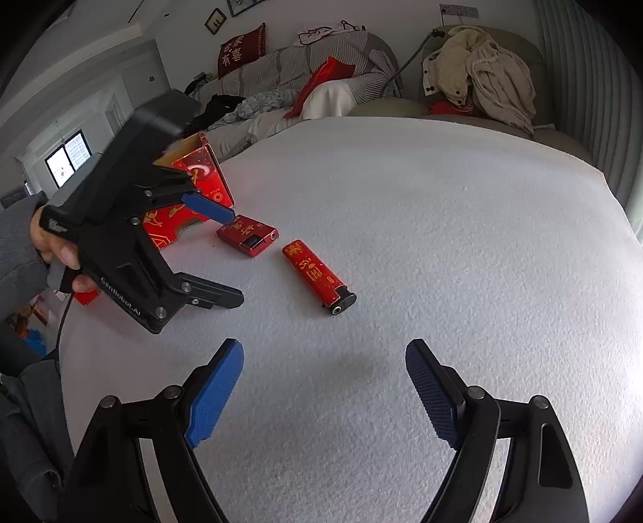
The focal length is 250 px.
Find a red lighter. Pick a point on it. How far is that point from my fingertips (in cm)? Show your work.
Where the fingertips would meet: at (325, 343), depth ≈ 12.9 cm
Red lighter: at (320, 278), depth ≈ 16.1 cm
Forward = object depth − fingertip depth = 16.1 − 12.9 = 3.2 cm
Right of the fingertips ≈ -0.3 cm
Down from the fingertips ≈ -3.5 cm
Distance = √(forward² + right² + down²) = √(3.2² + (-0.3)² + (-3.5)²) = 4.8 cm
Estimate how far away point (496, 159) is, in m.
0.261
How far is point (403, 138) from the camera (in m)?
0.351
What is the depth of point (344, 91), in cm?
82.0
